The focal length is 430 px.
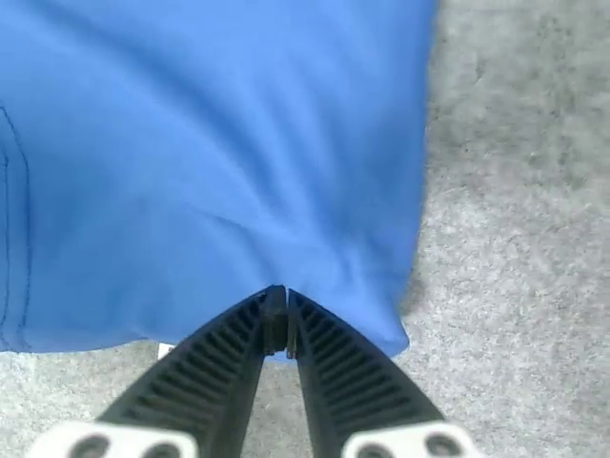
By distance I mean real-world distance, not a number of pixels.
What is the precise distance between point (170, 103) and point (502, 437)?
0.207 meters

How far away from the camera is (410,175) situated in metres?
0.169

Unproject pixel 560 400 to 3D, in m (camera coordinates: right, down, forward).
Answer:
(0.111, 0.076, 0.193)

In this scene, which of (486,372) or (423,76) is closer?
(423,76)

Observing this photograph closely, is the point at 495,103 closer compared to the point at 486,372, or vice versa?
the point at 495,103

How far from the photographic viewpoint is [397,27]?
15.3 cm

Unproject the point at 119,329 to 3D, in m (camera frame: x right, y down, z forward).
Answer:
(-0.084, 0.044, 0.188)

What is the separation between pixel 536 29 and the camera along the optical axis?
0.494 feet

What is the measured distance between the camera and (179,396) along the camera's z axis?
8.6 centimetres

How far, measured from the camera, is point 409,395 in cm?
8.7

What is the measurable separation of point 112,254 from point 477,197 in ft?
0.495

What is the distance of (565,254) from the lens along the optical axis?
0.173 metres

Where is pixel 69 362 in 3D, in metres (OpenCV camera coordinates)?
(-0.118, 0.064, 0.208)

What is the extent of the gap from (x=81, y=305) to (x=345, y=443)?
0.497ft

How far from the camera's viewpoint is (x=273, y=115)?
0.543 ft

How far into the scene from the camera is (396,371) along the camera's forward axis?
0.309 ft

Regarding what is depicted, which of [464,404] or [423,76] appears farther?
[464,404]

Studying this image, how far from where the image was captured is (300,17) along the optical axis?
0.508 ft

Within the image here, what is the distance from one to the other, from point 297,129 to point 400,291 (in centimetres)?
7.9

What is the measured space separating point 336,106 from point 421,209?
5.3 cm

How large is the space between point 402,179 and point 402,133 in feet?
0.060
